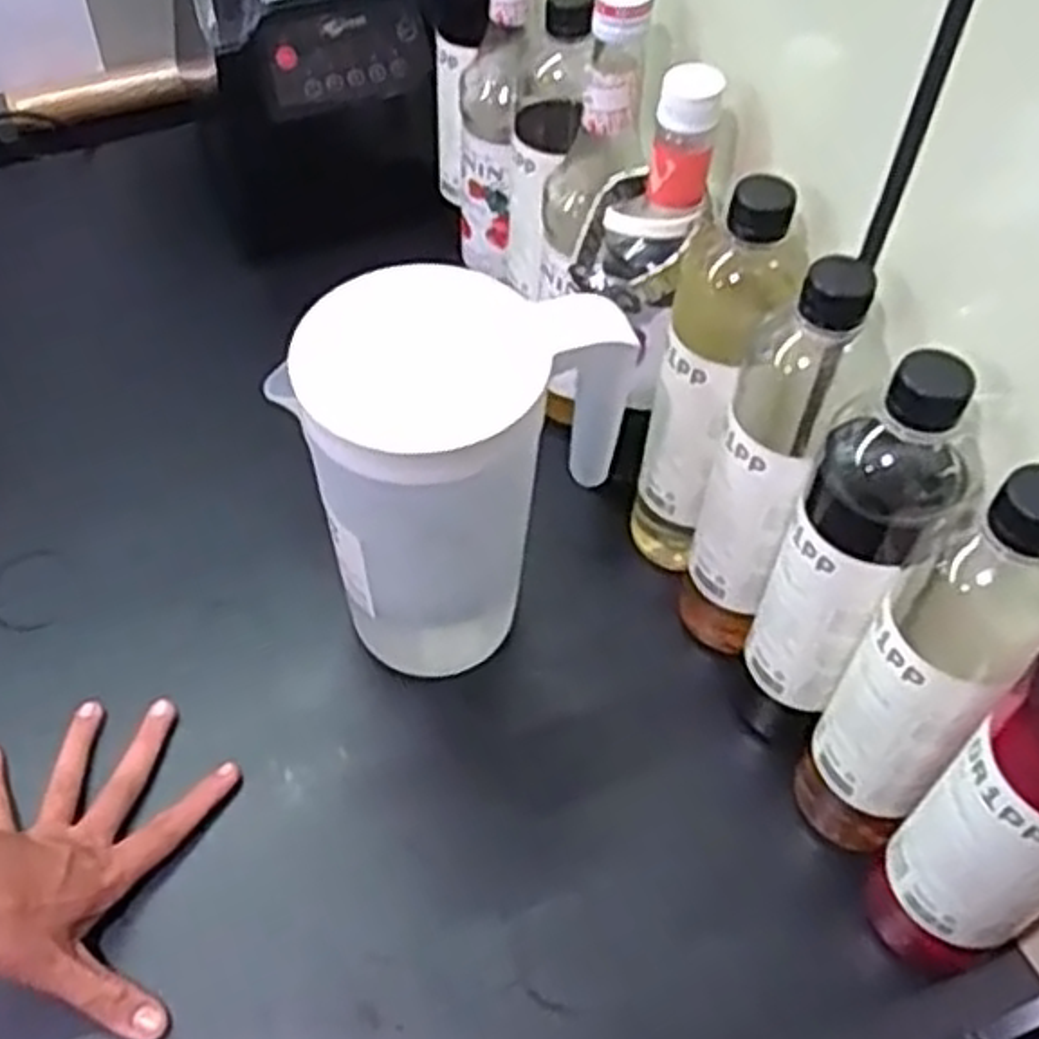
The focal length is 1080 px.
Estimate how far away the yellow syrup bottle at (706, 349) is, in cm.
62.9
